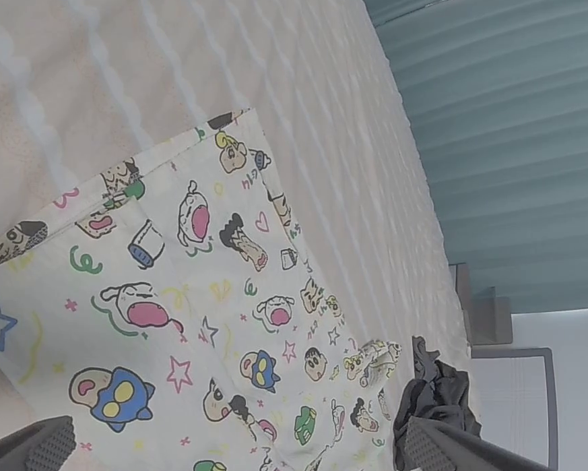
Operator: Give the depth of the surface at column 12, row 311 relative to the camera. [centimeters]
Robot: Close to 13.8cm.
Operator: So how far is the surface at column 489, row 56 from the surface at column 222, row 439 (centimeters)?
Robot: About 157.6cm, straight-line.
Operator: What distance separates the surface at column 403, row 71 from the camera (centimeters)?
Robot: Roughly 140.4cm.
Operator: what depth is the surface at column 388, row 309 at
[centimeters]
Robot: The surface at column 388, row 309 sits about 69.9cm away.
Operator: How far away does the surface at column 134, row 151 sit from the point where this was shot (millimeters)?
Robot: Close to 245mm.
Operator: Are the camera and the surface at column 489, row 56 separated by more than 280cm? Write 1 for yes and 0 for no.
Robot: 0
